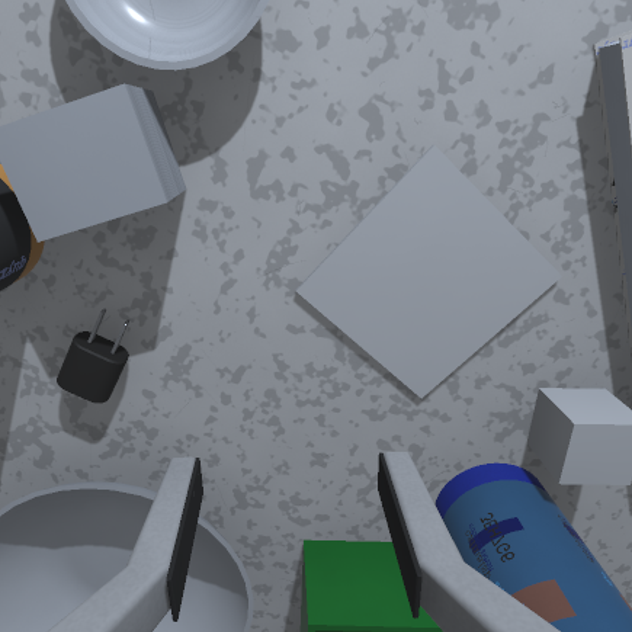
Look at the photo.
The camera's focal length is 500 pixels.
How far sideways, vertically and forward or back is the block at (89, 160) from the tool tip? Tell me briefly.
The move is 7.5 centimetres to the left, 6.0 centimetres up and 10.8 centimetres forward.

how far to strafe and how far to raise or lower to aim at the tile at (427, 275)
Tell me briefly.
That's 7.1 centimetres to the right and 0.4 centimetres up.

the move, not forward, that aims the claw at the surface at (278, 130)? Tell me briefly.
0.3 centimetres to the left and 7.1 centimetres up to line up with the surface at (278, 130).

